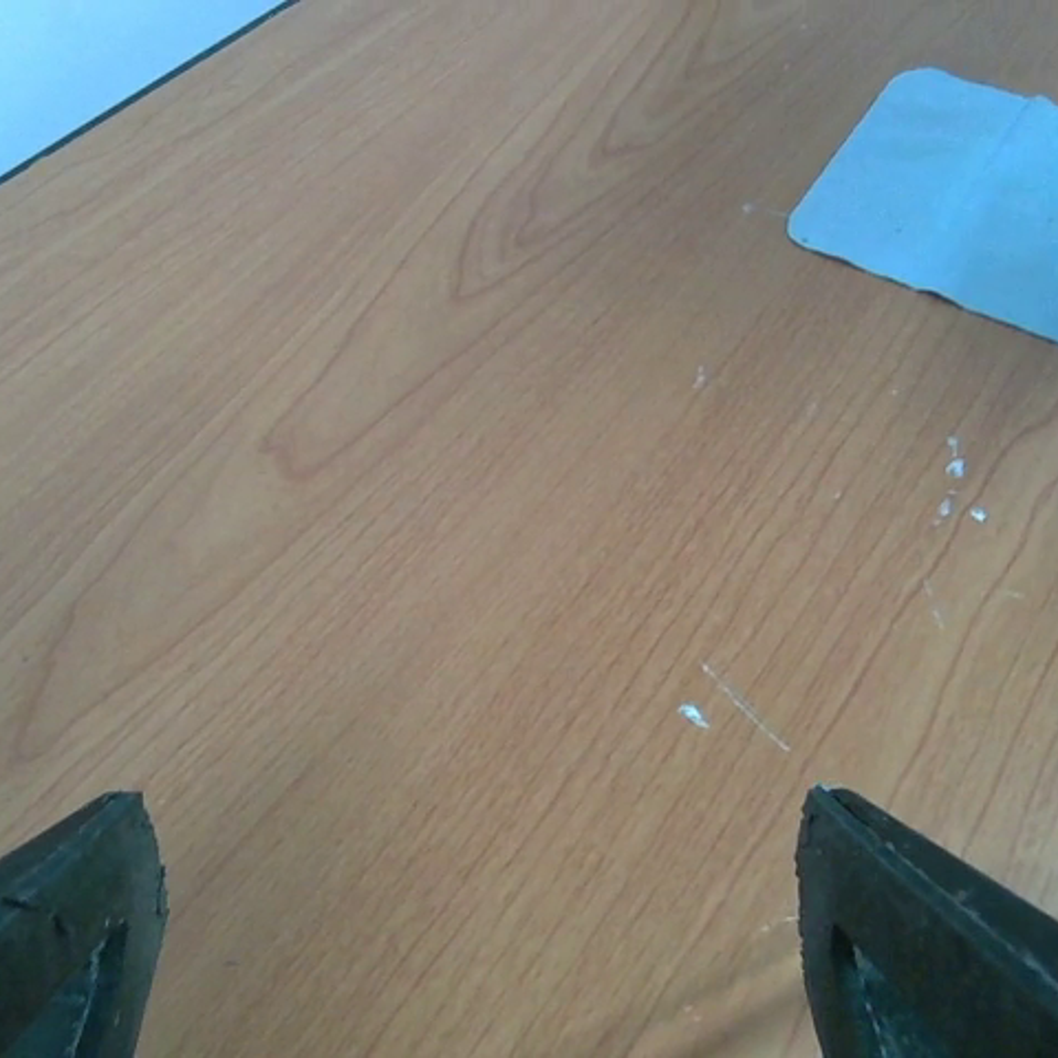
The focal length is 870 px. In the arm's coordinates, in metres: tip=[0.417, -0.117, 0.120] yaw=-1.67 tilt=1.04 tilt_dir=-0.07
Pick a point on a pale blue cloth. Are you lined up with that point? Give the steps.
Pale blue cloth: pixel (1006, 203)
Spot straight below the gripper: (501, 982)
Offset right in the picture: about 0.194 m
Offset up in the picture: about 0.256 m
Picture right, in the arm's axes = (cos(yaw), sin(yaw)) = (cos(-1.67), sin(-1.67)) = (-0.099, -0.995)
Picture up, in the arm's axes = (-sin(yaw), cos(yaw)) = (0.995, -0.099)
Move = offset right * picture right + offset up * picture up = 0.194 * (-0.099, -0.995) + 0.256 * (0.995, -0.099) = (0.236, -0.218) m
New position = tip + move = (0.417, -0.117) + (0.236, -0.218) = (0.653, -0.335) m
Distance to move = sqrt(0.236^2 + (-0.218)^2) = 0.321 m
Lined up (within 0.02 m)? 0.321 >= 0.02, so no
